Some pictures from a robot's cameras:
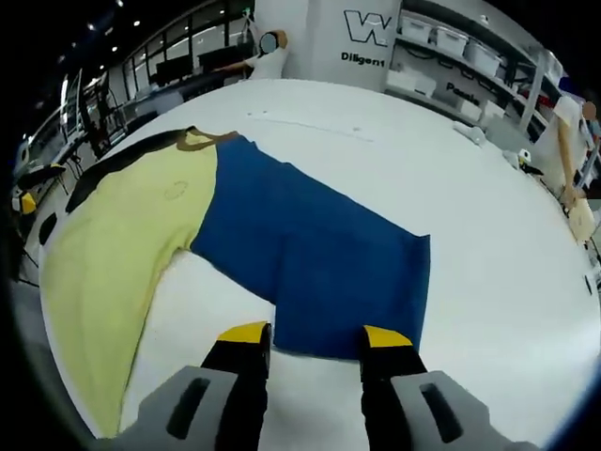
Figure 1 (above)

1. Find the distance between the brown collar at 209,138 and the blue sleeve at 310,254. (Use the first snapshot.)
0.277 m
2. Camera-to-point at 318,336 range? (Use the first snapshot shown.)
0.113 m
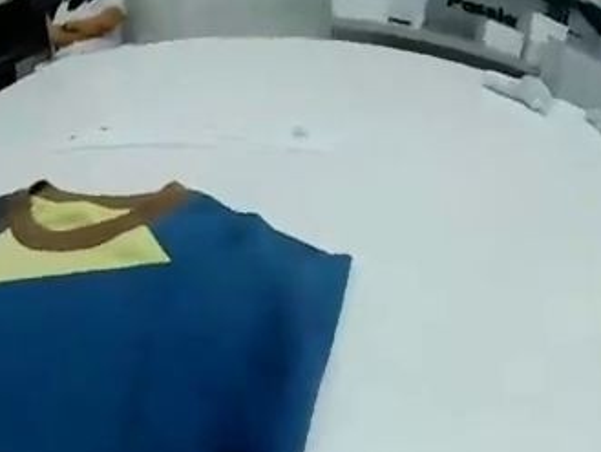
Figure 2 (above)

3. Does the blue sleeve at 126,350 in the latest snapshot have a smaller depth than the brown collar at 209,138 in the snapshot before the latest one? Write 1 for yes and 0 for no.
1
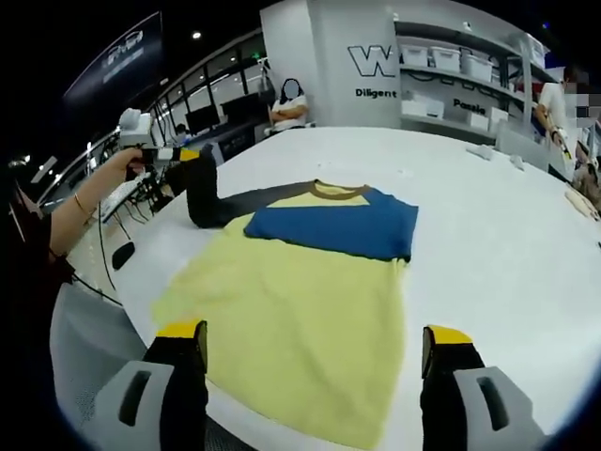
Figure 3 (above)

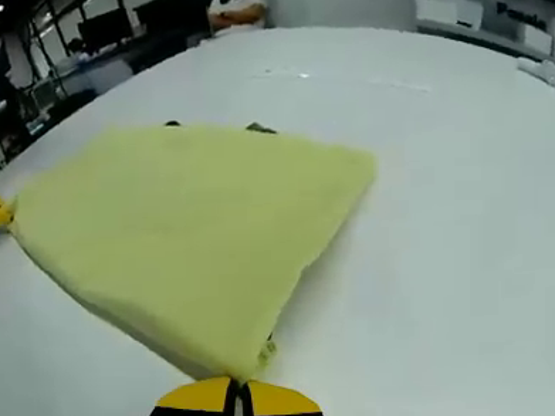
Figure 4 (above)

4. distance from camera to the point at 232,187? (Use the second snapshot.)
0.265 m
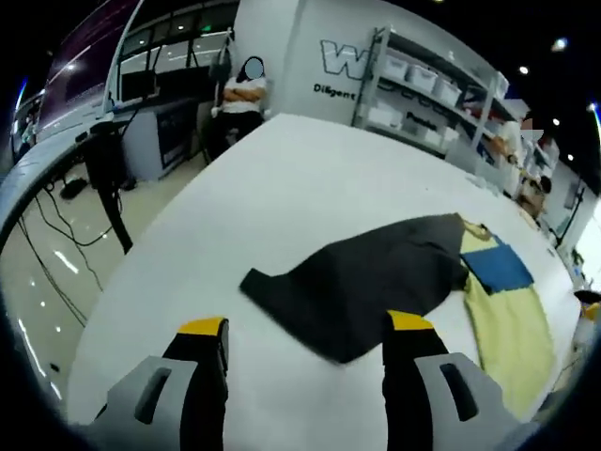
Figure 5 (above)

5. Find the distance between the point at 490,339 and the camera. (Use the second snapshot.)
0.173 m
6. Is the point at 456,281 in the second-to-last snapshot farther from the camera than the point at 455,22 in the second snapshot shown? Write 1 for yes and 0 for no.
0
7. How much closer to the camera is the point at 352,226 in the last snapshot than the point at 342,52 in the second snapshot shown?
0.442 m
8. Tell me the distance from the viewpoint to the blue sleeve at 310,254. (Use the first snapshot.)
0.152 m
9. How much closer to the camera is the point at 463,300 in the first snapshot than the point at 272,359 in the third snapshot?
0.050 m
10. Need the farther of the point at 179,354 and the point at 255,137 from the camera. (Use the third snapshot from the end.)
the point at 255,137
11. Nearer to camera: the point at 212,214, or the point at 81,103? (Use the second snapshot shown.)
the point at 212,214
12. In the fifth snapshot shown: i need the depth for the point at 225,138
1.671 m
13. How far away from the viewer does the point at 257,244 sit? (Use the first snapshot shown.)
0.155 m
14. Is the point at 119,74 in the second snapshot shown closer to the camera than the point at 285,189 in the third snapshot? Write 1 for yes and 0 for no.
0
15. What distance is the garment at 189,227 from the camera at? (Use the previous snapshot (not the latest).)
0.186 m
